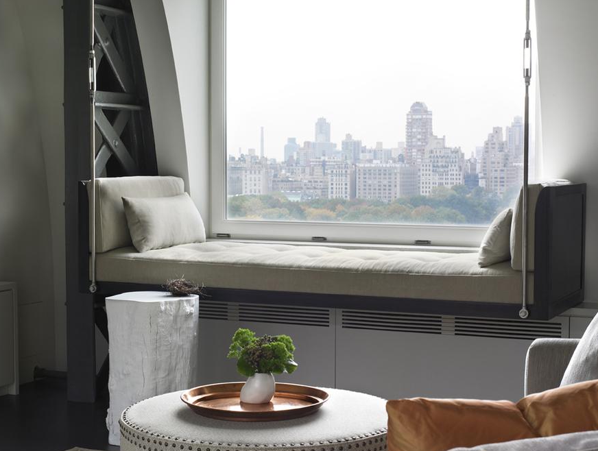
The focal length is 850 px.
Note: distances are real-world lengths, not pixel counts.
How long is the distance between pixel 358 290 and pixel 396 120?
4.55 ft

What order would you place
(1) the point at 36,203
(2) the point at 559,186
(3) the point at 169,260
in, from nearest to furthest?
(2) the point at 559,186, (3) the point at 169,260, (1) the point at 36,203

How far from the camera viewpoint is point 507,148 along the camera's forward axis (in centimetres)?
486

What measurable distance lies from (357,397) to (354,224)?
2314mm

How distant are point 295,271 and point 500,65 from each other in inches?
67.7

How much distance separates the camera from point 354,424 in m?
2.69

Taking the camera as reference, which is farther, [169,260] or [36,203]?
[36,203]

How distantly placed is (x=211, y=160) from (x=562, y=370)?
345cm

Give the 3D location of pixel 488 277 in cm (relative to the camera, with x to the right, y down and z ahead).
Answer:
(86, 24, 390)

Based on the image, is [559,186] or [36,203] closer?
[559,186]

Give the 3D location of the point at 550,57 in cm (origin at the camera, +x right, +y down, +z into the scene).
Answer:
(128, -85, 435)

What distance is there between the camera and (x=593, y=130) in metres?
4.34

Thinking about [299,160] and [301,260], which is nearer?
[301,260]

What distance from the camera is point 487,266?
400cm

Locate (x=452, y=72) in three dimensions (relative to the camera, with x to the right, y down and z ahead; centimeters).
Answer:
(89, -89, 495)

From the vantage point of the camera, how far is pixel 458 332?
4.15 metres

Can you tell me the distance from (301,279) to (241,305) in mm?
506

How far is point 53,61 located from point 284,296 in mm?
2206

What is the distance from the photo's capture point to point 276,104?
215 inches

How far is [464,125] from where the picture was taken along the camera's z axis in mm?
4949

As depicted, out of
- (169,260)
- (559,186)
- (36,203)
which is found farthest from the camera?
(36,203)

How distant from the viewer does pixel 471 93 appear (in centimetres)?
492

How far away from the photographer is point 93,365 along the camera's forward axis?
4.79m
